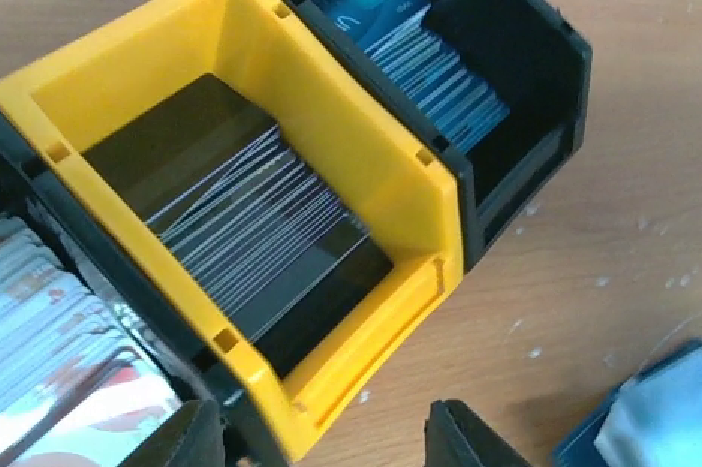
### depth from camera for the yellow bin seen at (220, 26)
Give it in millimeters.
280

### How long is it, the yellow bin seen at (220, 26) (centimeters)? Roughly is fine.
18

